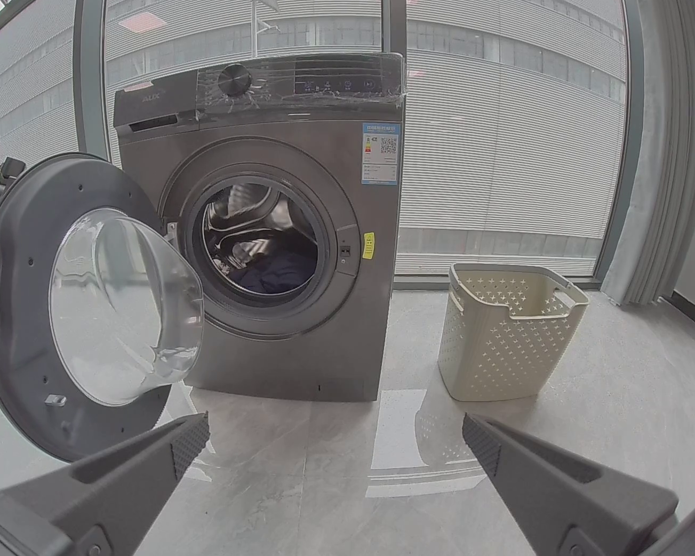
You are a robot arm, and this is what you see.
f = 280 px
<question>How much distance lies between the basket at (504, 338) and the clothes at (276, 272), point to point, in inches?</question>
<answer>23.9in.</answer>
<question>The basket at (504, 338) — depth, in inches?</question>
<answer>25.3in.</answer>
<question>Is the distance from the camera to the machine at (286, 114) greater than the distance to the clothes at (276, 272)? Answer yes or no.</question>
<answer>No.</answer>
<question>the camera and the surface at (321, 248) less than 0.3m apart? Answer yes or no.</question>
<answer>No.</answer>
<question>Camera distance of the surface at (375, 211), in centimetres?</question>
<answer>51.2cm.</answer>
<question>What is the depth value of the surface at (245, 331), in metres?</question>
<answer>0.644m.</answer>
